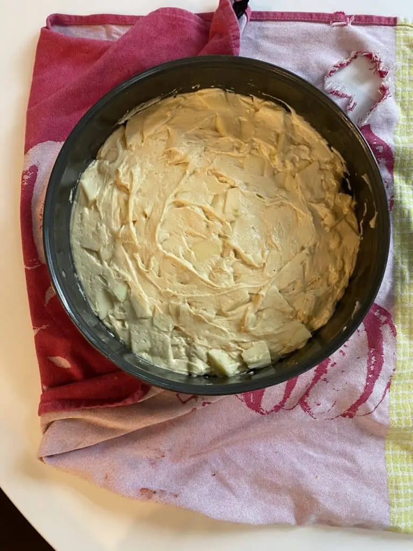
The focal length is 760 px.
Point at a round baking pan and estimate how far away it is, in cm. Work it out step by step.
Pixel: (247, 86)
Edges: (51, 179), (387, 240)
Span in the image = √((387 - 51)² + (240 - 179)²) = 341 px
True span ≈ 26.4 cm
Depth = focal length · true span / span in the image = 760 · 26.4 / 341 = 58.8 cm
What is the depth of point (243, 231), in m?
0.62
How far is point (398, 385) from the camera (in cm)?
62.9
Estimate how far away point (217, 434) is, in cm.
62.5
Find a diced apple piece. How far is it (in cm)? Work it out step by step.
Pixel: (90, 184)
Edges: (89, 166), (91, 202)
Span in the image = √((91 - 89)² + (202 - 166)²) = 36 px
True span ≈ 2.8 cm
Depth = focal length · true span / span in the image = 760 · 2.8 / 36 = 59.1 cm
